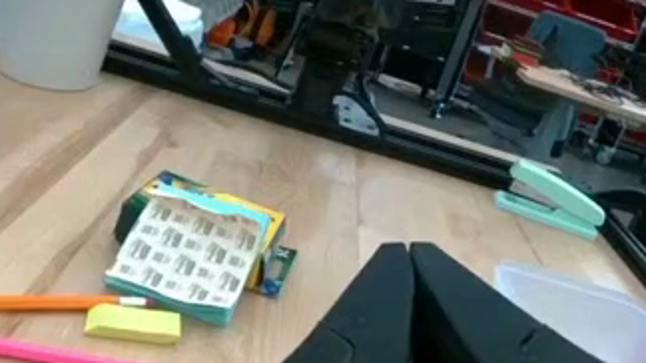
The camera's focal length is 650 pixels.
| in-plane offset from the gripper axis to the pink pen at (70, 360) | Left: 14.2 cm; down: 14.5 cm |
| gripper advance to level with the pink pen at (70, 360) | 16.0 cm |
